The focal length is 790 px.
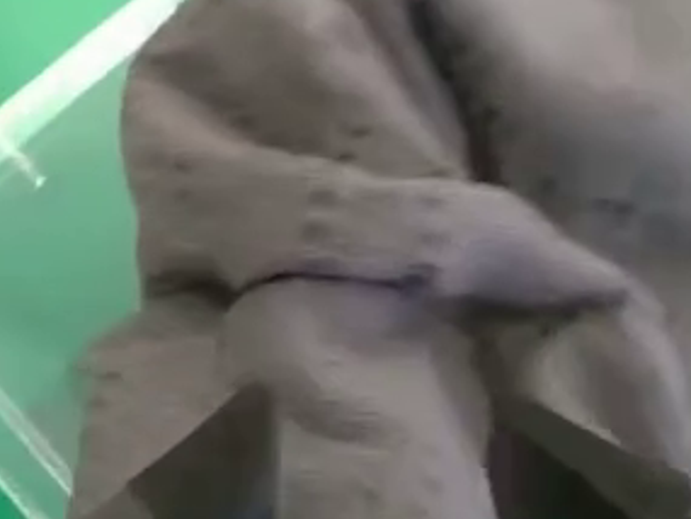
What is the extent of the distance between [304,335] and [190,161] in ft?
0.166

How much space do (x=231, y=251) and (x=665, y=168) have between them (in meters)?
0.106

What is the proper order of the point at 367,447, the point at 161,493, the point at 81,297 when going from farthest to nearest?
1. the point at 81,297
2. the point at 367,447
3. the point at 161,493

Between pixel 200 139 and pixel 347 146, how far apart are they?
0.035 m

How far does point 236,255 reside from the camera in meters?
0.179

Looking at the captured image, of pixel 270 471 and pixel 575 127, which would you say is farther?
pixel 575 127

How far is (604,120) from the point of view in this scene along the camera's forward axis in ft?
0.628

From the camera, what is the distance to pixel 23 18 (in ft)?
1.162

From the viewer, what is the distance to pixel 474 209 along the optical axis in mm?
179

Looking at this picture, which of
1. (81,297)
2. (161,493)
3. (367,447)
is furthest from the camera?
(81,297)

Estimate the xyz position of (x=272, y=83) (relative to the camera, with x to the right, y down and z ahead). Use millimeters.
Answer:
(-18, -42, 190)

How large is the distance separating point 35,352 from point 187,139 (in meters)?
0.173

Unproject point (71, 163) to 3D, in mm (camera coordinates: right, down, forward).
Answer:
(-120, -42, 338)

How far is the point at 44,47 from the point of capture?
0.352 meters

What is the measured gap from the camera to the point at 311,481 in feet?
0.518

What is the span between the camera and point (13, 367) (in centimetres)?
31.6

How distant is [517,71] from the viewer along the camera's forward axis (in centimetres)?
19.1

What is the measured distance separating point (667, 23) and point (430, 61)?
6.1 centimetres

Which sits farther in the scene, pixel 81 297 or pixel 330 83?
pixel 81 297

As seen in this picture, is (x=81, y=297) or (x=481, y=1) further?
(x=81, y=297)

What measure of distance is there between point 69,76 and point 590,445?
0.318 meters

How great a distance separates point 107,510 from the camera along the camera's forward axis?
2.68 inches

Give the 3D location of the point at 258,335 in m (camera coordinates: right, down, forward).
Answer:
(-0.019, 0.017, 0.171)
